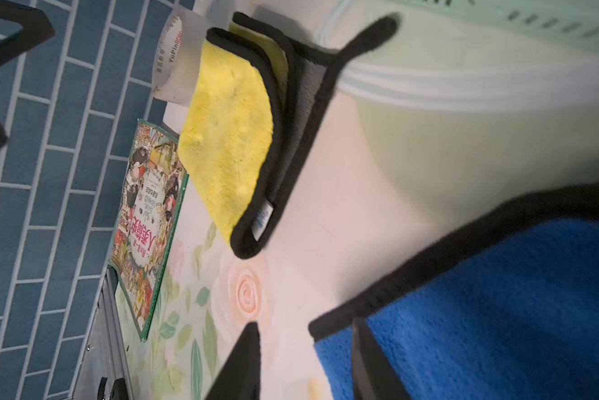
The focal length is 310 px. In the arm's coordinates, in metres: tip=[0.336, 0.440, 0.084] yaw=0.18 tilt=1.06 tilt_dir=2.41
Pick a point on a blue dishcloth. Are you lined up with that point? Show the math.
Blue dishcloth: pixel (541, 323)
Spot straight below the gripper: (379, 316)
Error right in the picture ≈ 0.054 m
Error up in the picture ≈ 0.005 m (measured parallel to the ground, though from here the point appears below the landing spot)
Picture right, in the arm's axes = (cos(yaw), sin(yaw)) = (cos(0.18), sin(0.18)) = (0.984, 0.179)
Picture up, in the arm's axes = (-sin(yaw), cos(yaw)) = (-0.179, 0.984)
Move = error right × picture right + error up × picture up = 0.054 × (0.984, 0.179) + 0.005 × (-0.179, 0.984) = (0.052, 0.015) m
Goal = tip + move = (0.336, 0.440) + (0.052, 0.015) = (0.388, 0.455) m
Length of the move = √(0.052² + 0.015²) = 0.054 m
Lined up (within 0.02 m)? 0.054 ≥ 0.02, so no
